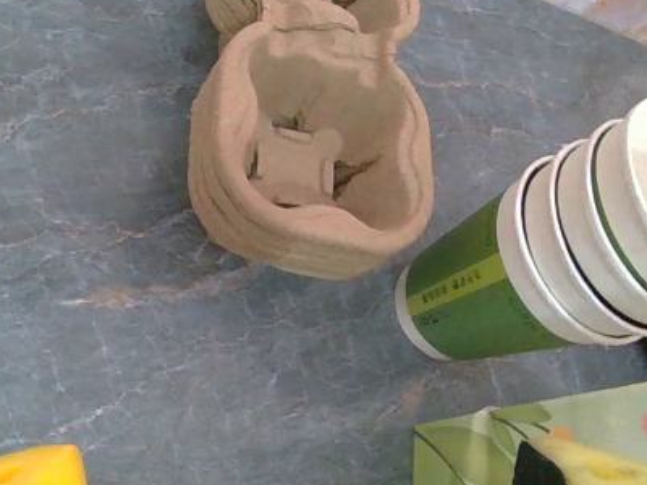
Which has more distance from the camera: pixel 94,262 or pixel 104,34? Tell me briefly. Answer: Pixel 104,34, by depth.
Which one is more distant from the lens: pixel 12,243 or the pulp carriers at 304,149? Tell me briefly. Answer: The pulp carriers at 304,149 sits farther back.
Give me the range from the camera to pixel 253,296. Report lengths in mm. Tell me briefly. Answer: Maybe 319 mm.
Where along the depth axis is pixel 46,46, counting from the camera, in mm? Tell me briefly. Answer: 310 mm or so.
